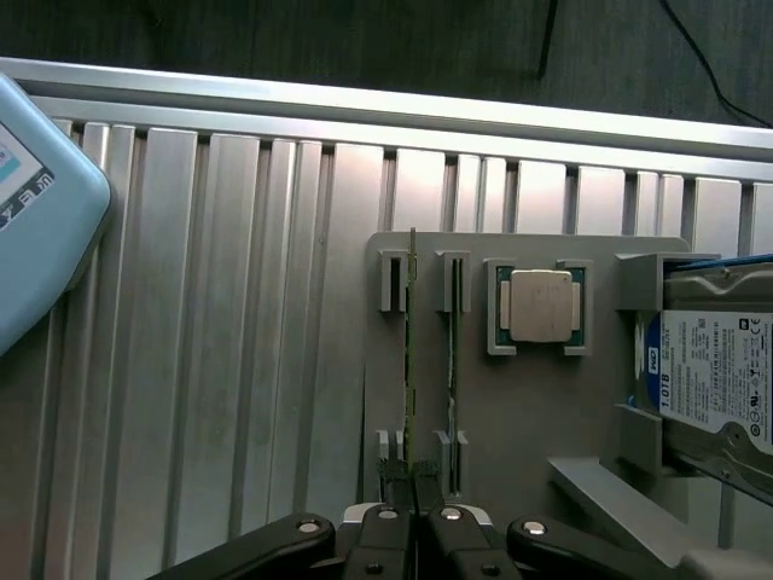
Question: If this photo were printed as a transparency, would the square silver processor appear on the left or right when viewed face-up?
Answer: right

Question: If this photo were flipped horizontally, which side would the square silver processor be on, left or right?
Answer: left

